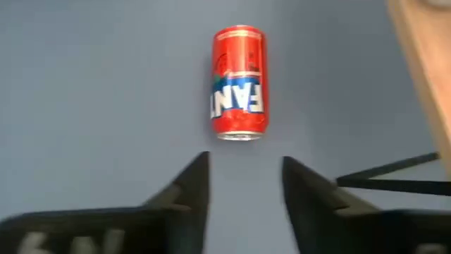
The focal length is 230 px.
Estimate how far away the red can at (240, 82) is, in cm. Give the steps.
True size ≈ 5.6 cm
Edges: (213, 82), (267, 82)
Size in the image = 267 - 213 = 54 px
Depth = focal length · true size / size in the image = 230 · 5.6 / 54 = 23.9 cm
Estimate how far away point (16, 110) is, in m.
0.25
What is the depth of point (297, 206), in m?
0.09
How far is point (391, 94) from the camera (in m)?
0.32
